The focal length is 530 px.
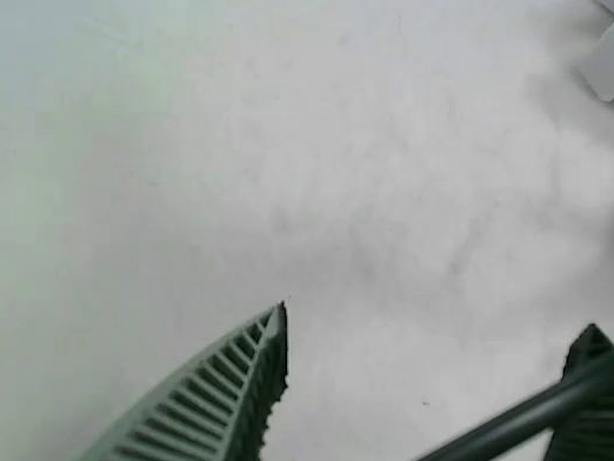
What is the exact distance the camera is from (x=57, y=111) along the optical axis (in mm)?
234

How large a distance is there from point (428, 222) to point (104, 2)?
0.597 feet

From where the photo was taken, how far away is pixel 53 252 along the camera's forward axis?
212 millimetres

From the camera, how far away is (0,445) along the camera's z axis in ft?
0.624

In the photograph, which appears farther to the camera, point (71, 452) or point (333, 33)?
point (333, 33)

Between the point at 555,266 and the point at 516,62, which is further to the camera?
the point at 516,62

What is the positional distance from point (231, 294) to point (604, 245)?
0.137 m

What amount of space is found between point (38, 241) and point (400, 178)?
146 millimetres

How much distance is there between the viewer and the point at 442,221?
0.200 meters

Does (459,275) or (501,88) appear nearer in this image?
(459,275)

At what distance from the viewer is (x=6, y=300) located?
20.8cm

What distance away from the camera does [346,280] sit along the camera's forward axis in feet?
0.644

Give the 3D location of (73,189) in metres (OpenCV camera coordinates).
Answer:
(-0.096, -0.017, 0.220)

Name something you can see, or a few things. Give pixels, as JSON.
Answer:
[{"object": "dark cable", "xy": [506, 425]}]

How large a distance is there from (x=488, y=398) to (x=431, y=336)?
0.088 ft

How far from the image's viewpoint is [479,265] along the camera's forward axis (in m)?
0.193

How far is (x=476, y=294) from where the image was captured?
0.190 m

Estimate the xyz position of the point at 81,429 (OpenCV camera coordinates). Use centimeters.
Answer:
(-7.9, 7.0, 18.9)
